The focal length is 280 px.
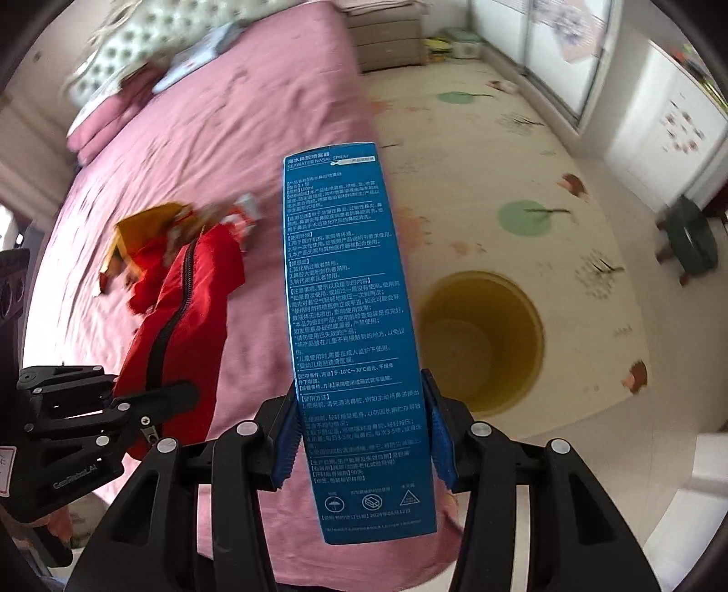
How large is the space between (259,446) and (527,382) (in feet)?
1.716

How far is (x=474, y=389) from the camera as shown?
0.676 m

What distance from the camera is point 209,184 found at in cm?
40.0

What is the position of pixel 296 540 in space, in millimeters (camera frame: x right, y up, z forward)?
(-67, -238, 203)

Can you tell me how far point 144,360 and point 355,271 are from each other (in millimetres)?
126

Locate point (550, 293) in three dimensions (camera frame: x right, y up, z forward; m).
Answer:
(0.582, 0.038, 0.726)

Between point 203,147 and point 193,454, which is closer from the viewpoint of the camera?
point 193,454

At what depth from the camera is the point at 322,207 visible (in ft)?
0.353

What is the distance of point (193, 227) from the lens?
13.45 inches

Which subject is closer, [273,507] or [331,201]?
[331,201]

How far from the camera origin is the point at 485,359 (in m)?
0.688

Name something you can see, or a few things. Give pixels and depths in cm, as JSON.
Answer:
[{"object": "bin", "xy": [527, 318], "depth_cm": 49.9}]

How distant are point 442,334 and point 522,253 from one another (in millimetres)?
385

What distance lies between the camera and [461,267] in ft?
2.646

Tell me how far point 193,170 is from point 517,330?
759mm

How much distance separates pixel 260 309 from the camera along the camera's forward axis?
30.3cm

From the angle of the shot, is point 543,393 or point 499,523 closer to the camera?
point 499,523

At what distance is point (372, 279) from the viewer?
10.0 centimetres
